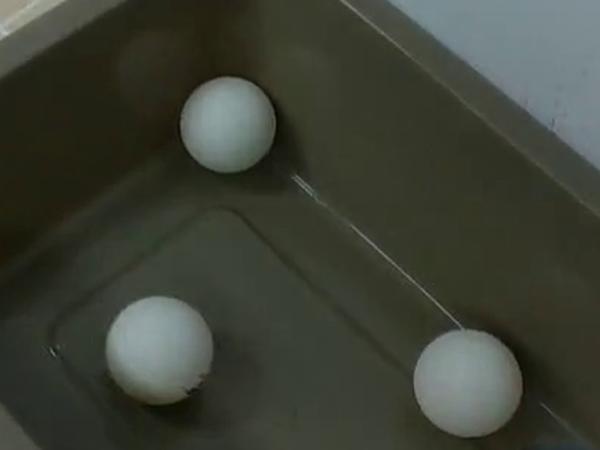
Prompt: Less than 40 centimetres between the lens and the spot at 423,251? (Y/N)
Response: N.

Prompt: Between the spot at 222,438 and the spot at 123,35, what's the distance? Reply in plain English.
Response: I get 15.9 centimetres.

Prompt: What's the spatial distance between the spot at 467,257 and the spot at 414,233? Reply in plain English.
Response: Roughly 2.5 centimetres.

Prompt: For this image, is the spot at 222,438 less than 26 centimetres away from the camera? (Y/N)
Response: N.

